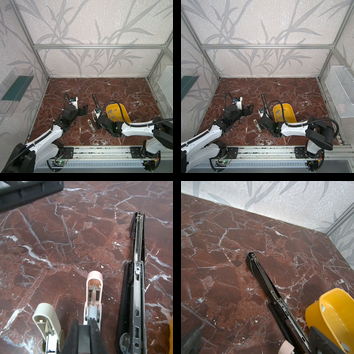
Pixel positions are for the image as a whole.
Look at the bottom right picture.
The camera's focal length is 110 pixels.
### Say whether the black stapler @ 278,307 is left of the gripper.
no

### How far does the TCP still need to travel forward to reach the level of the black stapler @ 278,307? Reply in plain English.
To be level with the black stapler @ 278,307, the gripper must still advance 0.132m.

